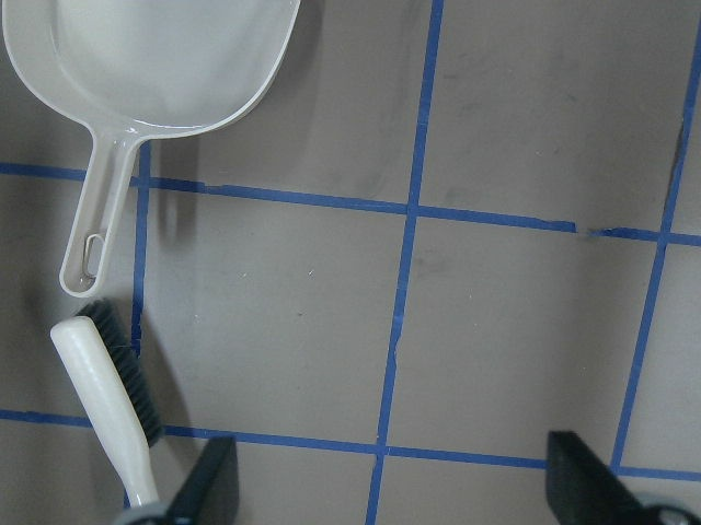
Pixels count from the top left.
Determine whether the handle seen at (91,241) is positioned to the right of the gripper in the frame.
No.

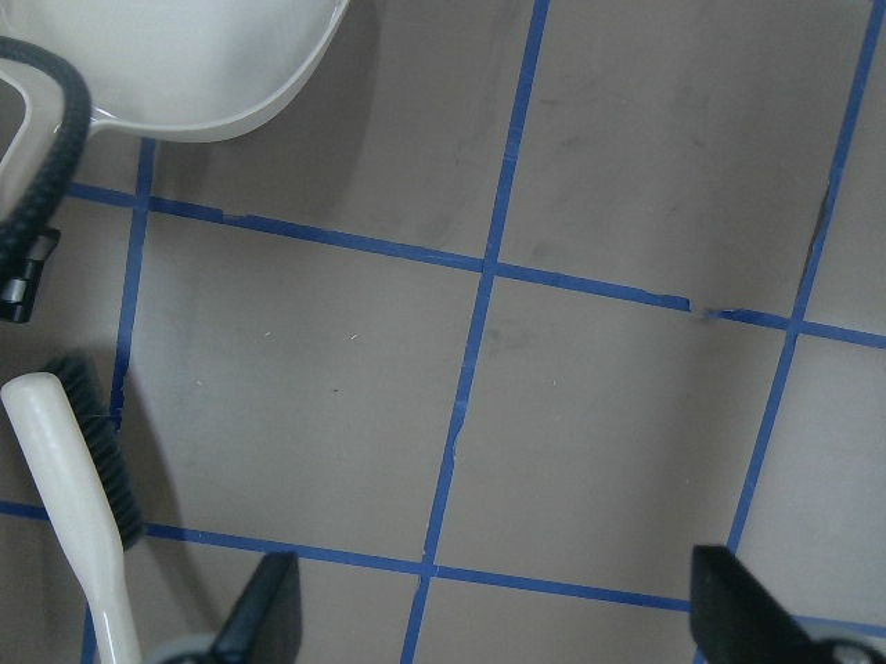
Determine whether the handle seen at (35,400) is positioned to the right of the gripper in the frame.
No.

